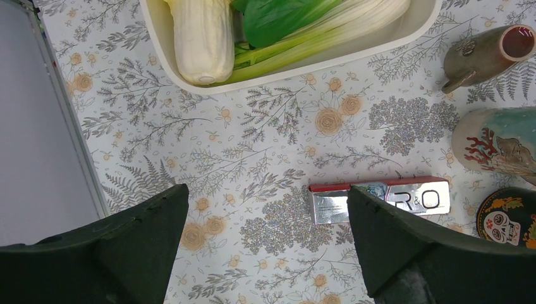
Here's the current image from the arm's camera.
Operator: How far ahead of the fingertips is the red-and-silver rectangular box located at (x=328, y=202), measured along the gripper's pointing direction in centimeters?
Robot: 10.9 cm
Operator: In this wrist-cam shot, is the red-and-silver rectangular box located at (x=328, y=202) right of the fingers?
Robot: yes
